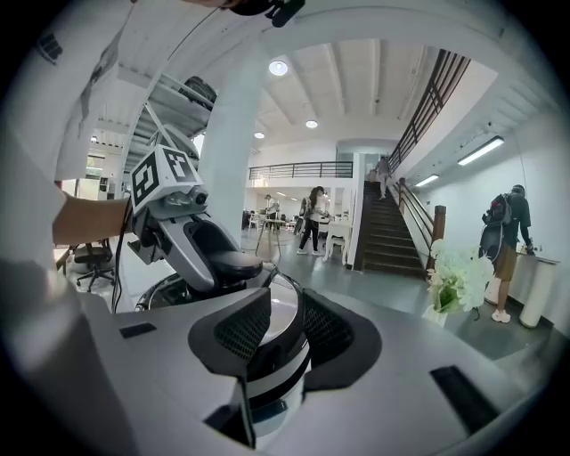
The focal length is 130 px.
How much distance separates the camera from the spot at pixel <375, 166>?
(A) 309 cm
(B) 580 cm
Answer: B
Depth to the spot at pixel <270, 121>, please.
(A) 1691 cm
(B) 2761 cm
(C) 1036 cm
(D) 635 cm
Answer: D
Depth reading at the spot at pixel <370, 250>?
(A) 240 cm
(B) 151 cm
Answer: A
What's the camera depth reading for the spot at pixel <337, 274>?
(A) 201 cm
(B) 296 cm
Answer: A
